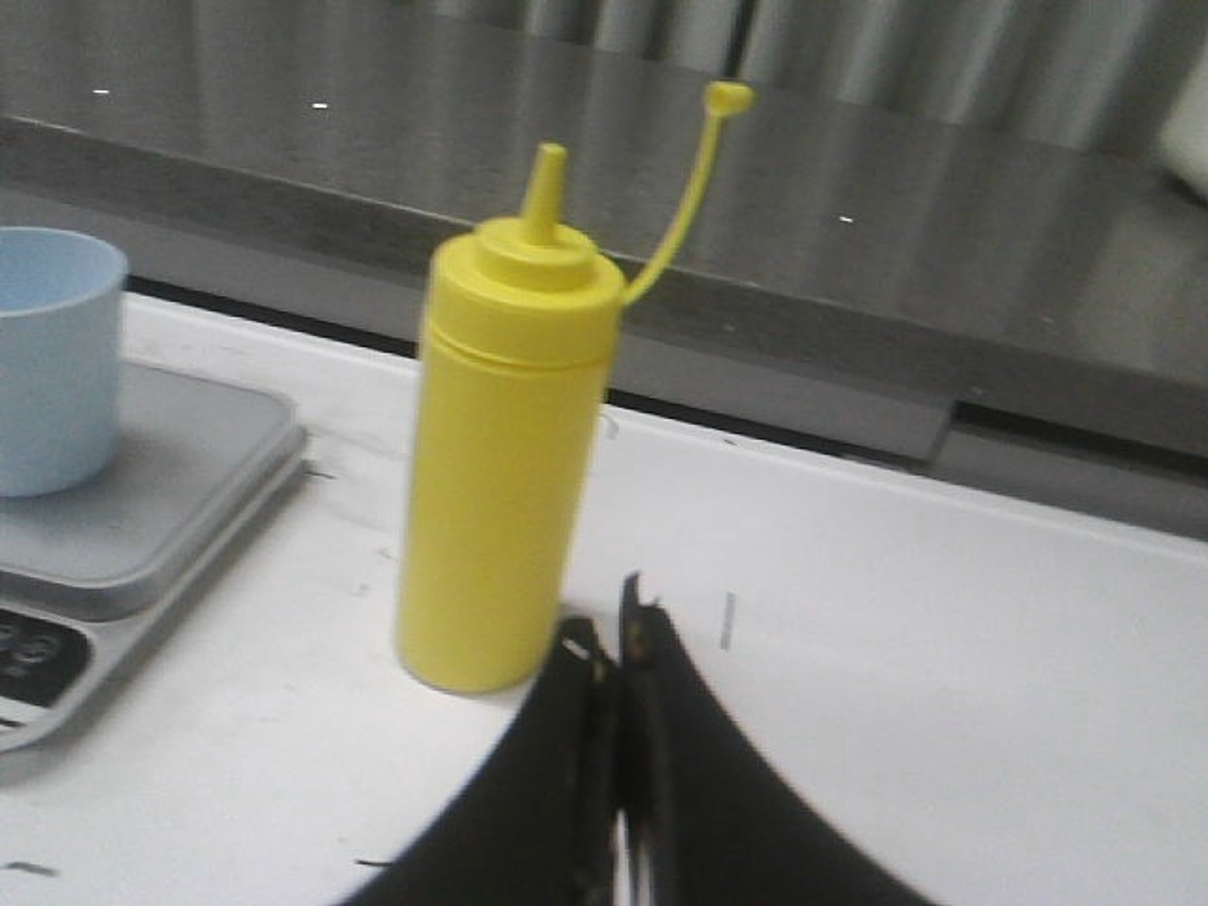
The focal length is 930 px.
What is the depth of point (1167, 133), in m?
0.918
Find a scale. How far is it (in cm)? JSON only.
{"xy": [102, 555], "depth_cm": 33.4}
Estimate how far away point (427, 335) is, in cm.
28.9
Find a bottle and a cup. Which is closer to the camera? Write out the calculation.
Bottle: at (525, 302), depth ≈ 26.8 cm
Cup: at (61, 278), depth ≈ 35.2 cm
Compare the depths: 26.8 < 35.2
Closer to the camera: bottle
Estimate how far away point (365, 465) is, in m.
0.470
